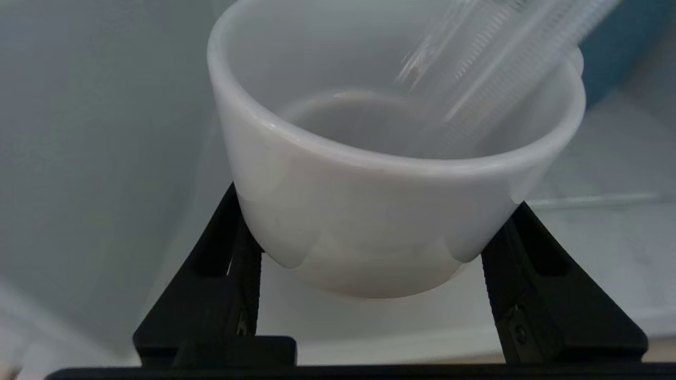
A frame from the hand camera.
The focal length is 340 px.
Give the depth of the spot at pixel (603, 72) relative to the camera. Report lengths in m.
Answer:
about 0.24 metres
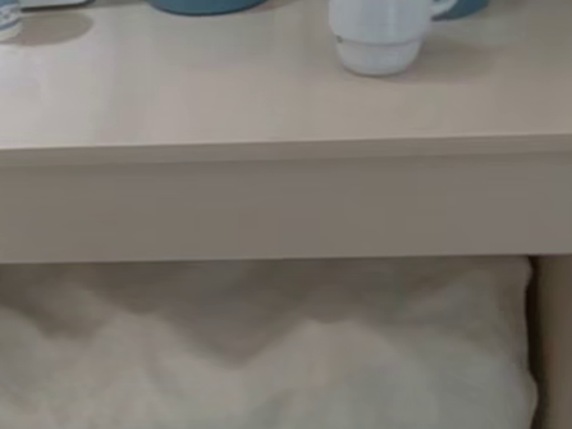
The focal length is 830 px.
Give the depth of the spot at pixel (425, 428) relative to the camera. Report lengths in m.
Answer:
about 0.84 metres
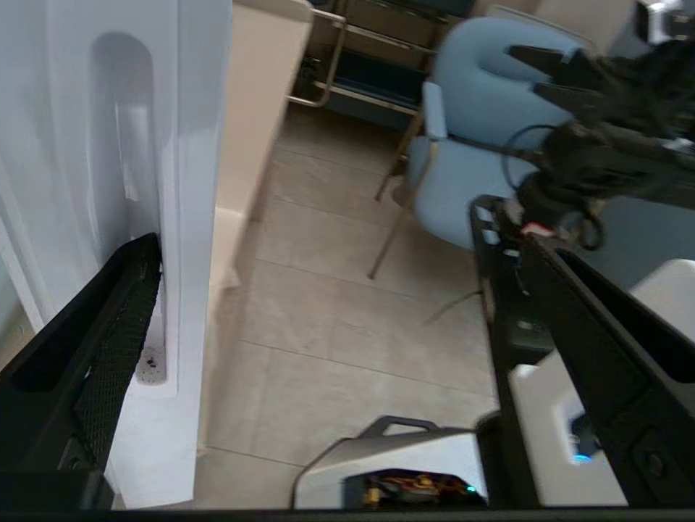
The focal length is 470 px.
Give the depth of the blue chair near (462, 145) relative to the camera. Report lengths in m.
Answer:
about 1.66 metres
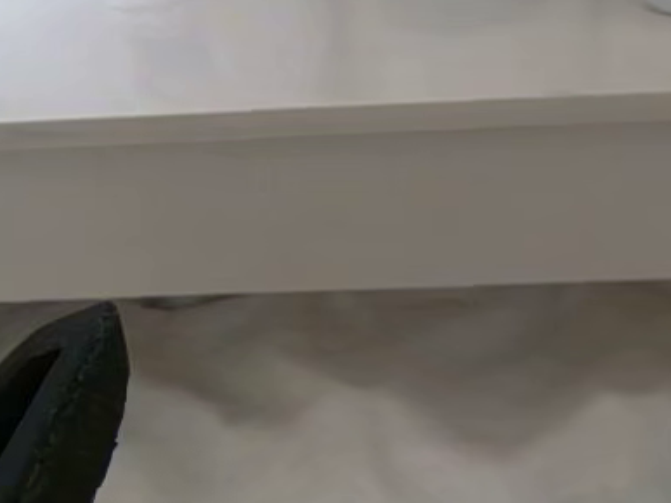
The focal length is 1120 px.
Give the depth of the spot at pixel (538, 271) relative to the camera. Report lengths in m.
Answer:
about 0.58 metres
